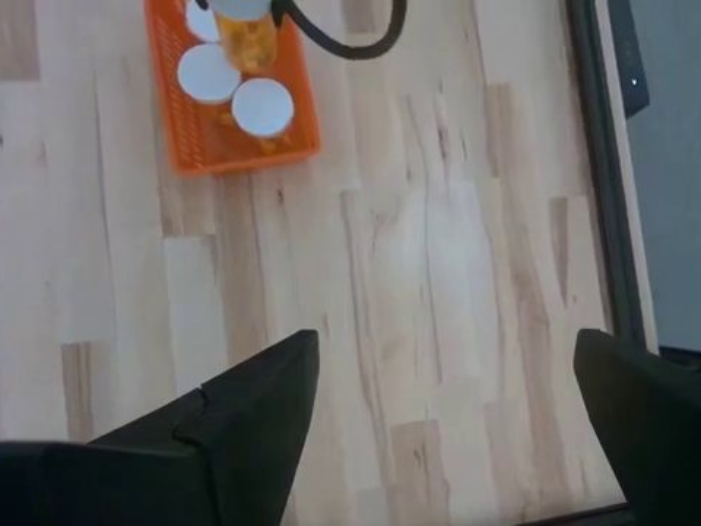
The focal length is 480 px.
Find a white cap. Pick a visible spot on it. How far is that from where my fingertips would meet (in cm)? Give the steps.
Where the fingertips would meet: at (448, 347), depth ~ 10.9 cm
White cap: at (263, 104), depth ~ 35.6 cm
Forward = object depth - fingertip depth = 35.6 - 10.9 = 24.7 cm
Right of the fingertips ~ -11.5 cm
Down from the fingertips ~ -14.0 cm
Total distance = sqrt(forward**2 + right**2 + down**2) = sqrt(24.7**2 + (-11.5)**2 + (-14.0)**2) = 30.6 cm
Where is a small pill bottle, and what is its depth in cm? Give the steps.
Location: (244, 41)
Opposite edges: (219, 37), (276, 37)
Size in pixels = 276 - 219 = 57 px
Actual size ~ 3.7 cm
Depth = focal length * actual size / size in pixels = 480 * 3.7 / 57 = 31.2 cm
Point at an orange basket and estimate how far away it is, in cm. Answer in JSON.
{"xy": [212, 148], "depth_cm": 40.8}
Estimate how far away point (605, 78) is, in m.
0.456
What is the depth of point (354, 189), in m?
0.432
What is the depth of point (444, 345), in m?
0.433
